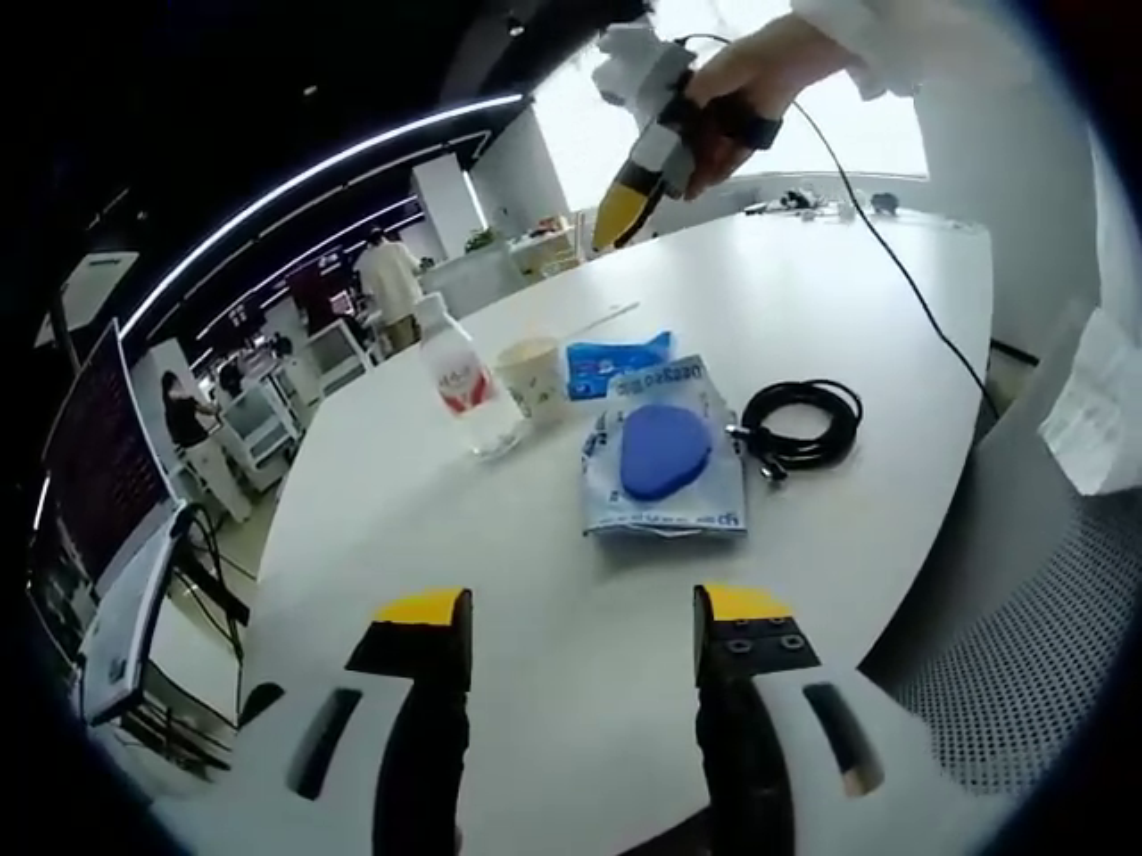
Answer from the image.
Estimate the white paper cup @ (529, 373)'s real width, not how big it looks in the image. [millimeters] 56
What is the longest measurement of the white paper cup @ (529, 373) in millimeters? 96
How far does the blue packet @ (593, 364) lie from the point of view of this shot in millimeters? 450
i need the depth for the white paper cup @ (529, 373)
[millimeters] 365
